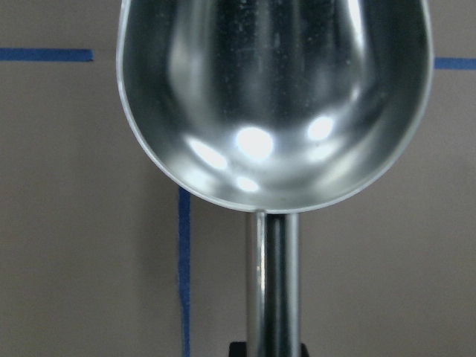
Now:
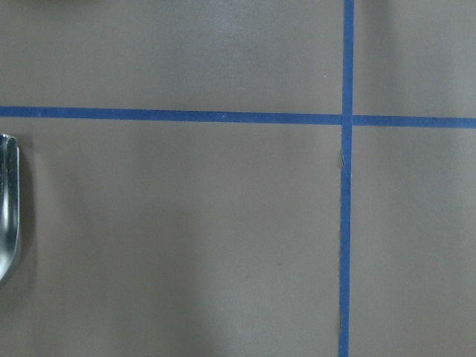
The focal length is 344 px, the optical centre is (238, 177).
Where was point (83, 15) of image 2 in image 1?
out of view
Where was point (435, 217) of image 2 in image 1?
out of view
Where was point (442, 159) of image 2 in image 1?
out of view
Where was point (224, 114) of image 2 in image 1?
out of view
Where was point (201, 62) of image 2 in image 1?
out of view
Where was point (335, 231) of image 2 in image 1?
out of view
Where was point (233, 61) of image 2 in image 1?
out of view
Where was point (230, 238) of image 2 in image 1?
out of view
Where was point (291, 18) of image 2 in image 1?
out of view
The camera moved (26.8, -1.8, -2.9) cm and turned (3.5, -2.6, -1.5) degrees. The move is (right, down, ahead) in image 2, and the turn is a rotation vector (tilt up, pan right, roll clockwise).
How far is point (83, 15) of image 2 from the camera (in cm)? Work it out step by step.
In image 1: out of view, so can't triangulate
Estimated depth: about 32.2 cm
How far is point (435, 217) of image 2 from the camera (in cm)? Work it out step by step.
In image 1: out of view, so can't triangulate
Estimated depth: about 33.6 cm
